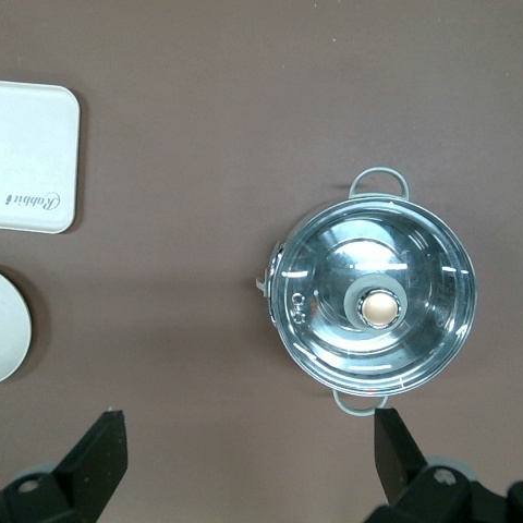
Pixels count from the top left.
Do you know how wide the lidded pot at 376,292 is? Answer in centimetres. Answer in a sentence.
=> In reality, the lidded pot at 376,292 is 24.4 cm wide.
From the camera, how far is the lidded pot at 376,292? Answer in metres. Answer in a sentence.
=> From the lens, the lidded pot at 376,292 is about 0.456 m away.
